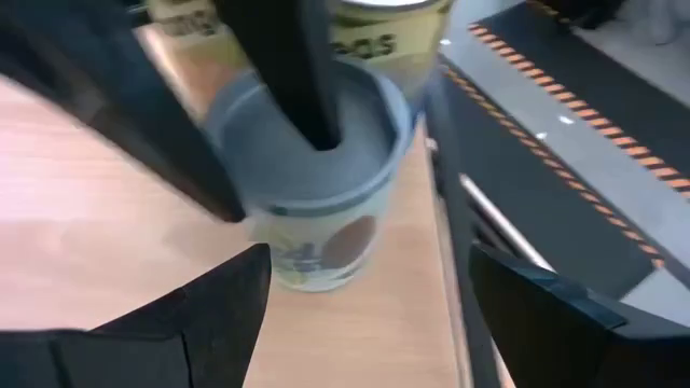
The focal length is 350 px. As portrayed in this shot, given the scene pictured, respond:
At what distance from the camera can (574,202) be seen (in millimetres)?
1340

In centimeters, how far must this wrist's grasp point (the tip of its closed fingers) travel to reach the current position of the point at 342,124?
4.3

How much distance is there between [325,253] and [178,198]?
0.360 ft

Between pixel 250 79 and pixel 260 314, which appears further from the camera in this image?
pixel 250 79

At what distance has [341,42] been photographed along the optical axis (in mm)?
135

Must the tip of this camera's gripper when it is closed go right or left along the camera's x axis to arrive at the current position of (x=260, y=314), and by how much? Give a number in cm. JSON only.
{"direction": "left", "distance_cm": 3.2}

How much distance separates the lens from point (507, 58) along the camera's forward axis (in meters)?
1.77

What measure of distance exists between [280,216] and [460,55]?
6.334ft

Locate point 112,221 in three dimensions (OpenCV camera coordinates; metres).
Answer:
(-0.121, 0.014, 0.183)

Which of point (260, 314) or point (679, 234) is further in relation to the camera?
point (679, 234)

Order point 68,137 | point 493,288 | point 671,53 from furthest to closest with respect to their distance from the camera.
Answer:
point 671,53 → point 68,137 → point 493,288

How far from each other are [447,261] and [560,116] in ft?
5.67

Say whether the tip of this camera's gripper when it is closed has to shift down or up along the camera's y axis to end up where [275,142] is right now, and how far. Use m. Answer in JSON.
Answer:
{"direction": "up", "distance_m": 0.035}

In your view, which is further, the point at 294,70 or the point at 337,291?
the point at 337,291

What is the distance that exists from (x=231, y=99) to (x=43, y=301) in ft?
0.46

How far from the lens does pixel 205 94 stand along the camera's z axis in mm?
172

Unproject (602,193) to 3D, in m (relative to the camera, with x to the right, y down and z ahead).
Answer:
(1.031, -0.009, 1.371)

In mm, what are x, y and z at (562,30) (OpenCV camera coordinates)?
(1207, -903, 1895)

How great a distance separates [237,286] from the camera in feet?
0.26

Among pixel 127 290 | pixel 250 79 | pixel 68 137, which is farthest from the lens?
pixel 68 137

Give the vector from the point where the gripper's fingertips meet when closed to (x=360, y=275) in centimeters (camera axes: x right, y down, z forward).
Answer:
(-0.1, 2.1, 6.3)

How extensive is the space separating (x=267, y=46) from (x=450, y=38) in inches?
79.24

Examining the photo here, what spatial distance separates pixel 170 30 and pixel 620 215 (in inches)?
64.61

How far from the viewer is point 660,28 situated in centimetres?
189.6

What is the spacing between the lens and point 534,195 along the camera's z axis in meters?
1.35

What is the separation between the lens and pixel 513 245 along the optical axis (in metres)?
0.33

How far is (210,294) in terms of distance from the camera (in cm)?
7.1
